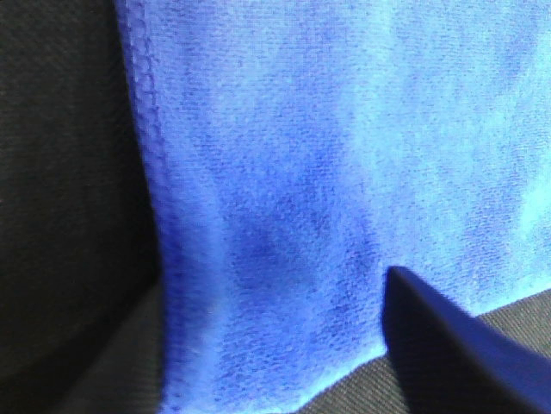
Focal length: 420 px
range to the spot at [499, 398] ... 63 mm.
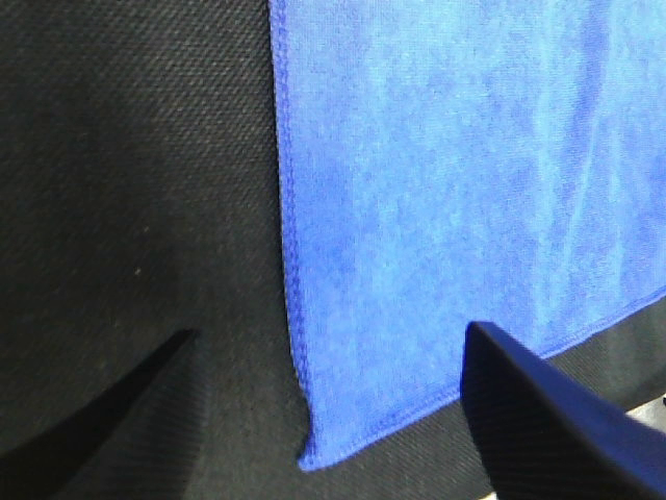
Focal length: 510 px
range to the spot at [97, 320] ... 135 mm.
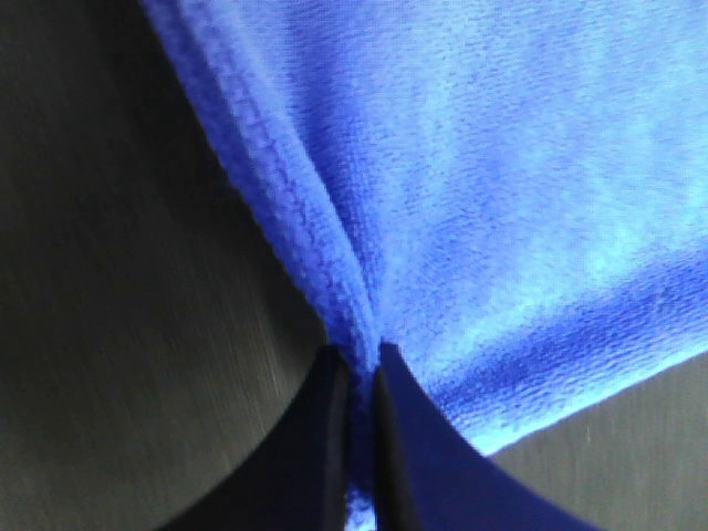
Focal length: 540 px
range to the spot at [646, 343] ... 165 mm.
